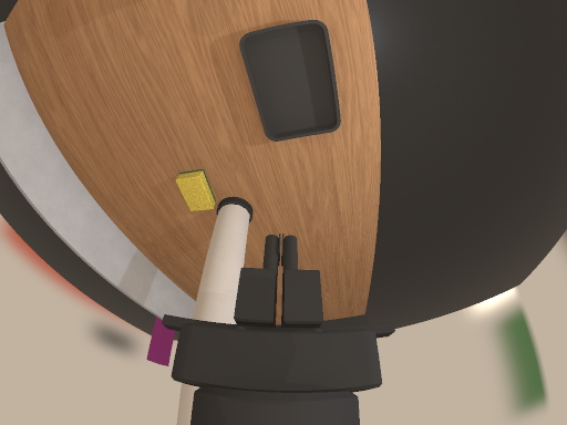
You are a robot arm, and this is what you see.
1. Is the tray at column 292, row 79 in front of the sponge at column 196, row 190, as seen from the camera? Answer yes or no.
yes
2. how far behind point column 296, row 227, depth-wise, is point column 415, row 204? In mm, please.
846
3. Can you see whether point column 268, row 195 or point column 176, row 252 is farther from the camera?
point column 176, row 252
